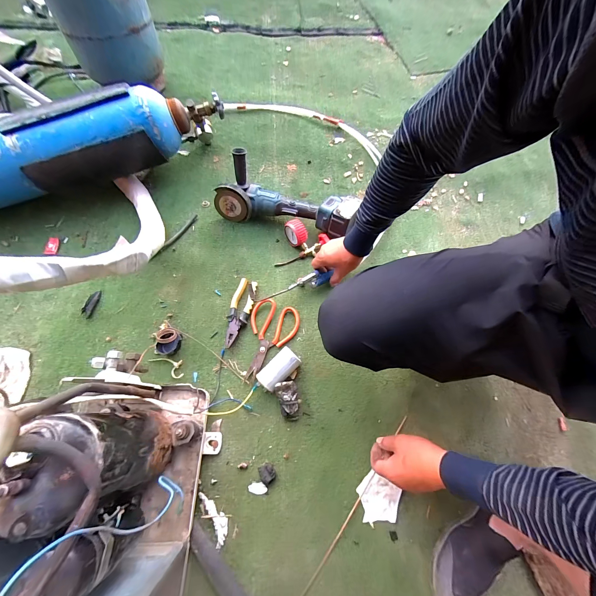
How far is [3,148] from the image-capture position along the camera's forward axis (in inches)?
24.08

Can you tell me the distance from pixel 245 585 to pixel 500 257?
2.298 feet

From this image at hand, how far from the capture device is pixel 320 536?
1.674ft

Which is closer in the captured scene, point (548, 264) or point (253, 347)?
point (548, 264)

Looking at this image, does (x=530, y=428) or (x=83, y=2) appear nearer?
(x=530, y=428)

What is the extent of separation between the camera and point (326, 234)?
2.320 ft

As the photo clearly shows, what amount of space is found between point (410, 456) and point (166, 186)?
87.8 centimetres

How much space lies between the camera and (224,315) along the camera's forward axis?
65.7cm

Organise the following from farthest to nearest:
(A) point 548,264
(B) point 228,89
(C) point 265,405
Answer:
(B) point 228,89 > (C) point 265,405 > (A) point 548,264

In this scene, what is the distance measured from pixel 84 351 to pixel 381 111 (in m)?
1.142

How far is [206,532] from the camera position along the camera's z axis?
0.515m

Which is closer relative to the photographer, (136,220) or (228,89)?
(136,220)

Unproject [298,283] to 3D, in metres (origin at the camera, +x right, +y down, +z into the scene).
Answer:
(0.002, -0.035, 0.638)

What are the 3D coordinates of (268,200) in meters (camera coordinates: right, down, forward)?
(-0.078, -0.256, 0.701)

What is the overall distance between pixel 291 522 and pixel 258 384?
0.869ft

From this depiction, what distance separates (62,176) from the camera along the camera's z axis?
2.162 ft

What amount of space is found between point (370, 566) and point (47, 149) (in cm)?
113.4

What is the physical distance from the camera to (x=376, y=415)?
600 mm

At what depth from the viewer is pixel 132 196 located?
2.414ft

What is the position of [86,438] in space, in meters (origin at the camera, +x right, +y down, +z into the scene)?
(-0.253, 0.168, 0.320)

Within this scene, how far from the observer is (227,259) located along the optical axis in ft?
2.301

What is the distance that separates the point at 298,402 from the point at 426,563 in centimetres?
38.2

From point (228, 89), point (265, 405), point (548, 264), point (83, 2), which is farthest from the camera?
point (228, 89)
